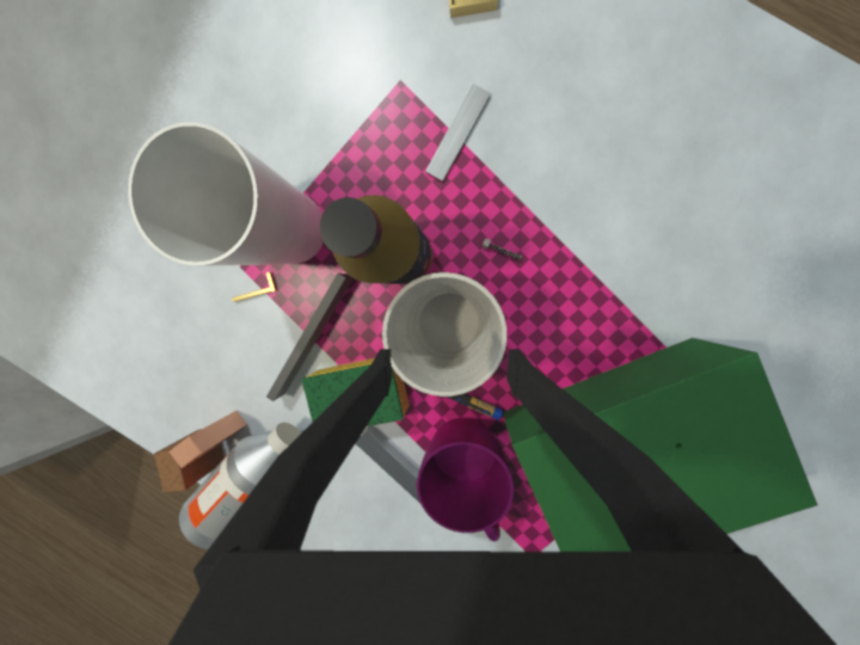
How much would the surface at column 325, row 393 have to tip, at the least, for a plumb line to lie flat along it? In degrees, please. 90
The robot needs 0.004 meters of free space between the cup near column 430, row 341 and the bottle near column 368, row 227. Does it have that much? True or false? True
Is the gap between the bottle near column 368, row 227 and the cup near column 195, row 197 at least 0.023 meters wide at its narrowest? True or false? True
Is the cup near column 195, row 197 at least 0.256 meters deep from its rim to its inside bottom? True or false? False
